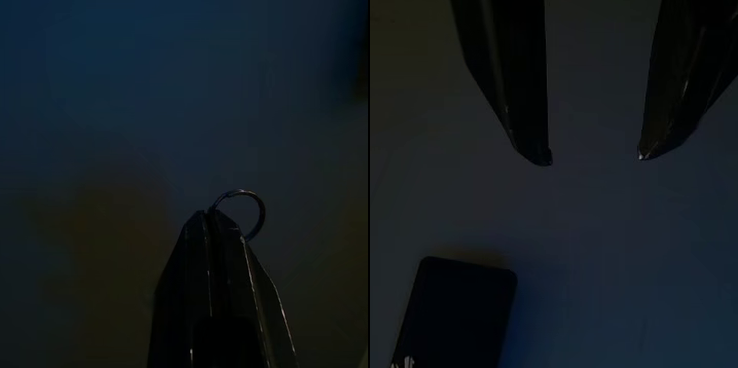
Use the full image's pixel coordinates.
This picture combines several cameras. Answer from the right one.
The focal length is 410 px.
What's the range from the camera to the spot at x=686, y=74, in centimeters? 7.5 cm
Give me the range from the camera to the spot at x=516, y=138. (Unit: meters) 0.090 m
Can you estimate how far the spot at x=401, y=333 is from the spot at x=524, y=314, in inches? 2.7 in
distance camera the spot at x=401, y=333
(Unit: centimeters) 21.9 cm
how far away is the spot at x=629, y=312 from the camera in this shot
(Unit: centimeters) 24.1 cm
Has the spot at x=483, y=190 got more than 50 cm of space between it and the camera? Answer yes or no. no
